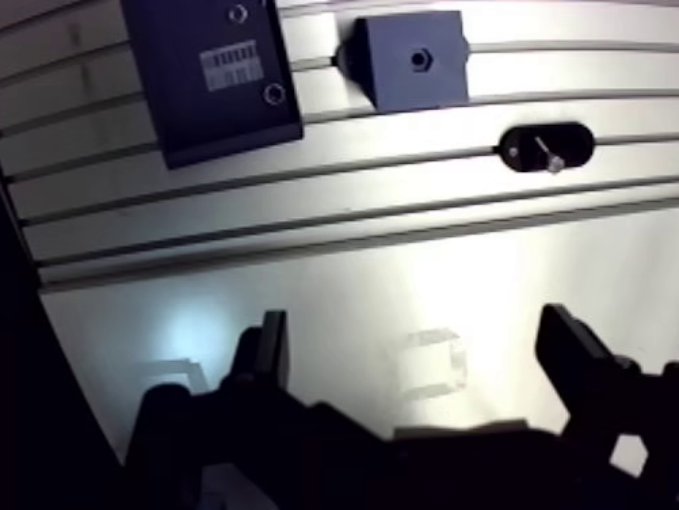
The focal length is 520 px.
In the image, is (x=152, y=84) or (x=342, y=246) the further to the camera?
(x=342, y=246)

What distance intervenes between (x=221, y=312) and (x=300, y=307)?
8.2cm

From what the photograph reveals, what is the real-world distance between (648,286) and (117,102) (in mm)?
618

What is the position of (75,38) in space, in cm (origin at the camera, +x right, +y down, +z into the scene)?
(-24.1, -20.0, 40.3)

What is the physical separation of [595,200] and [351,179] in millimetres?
266

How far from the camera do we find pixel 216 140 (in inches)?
17.04

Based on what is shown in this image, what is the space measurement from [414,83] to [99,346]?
1.413 feet

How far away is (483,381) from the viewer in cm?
59.3

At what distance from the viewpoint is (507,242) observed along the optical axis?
20.22 inches

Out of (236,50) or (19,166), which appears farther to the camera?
(19,166)

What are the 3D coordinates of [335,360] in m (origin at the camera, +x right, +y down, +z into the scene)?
(-0.004, 0.115, 0.563)

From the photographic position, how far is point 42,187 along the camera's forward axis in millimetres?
465

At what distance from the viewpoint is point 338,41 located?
42.8 centimetres

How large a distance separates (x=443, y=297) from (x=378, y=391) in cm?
13.8

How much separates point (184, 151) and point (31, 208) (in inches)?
7.66

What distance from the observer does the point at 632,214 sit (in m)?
0.506

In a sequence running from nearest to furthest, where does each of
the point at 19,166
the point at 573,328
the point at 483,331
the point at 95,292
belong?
1. the point at 573,328
2. the point at 19,166
3. the point at 95,292
4. the point at 483,331

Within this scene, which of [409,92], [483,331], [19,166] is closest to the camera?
[409,92]

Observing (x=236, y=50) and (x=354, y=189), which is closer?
(x=236, y=50)

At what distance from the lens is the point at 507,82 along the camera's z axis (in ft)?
1.479

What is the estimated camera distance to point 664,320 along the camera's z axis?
57.5 cm

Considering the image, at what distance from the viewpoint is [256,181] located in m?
0.484

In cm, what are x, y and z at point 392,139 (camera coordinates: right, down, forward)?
(4.9, -10.7, 47.1)
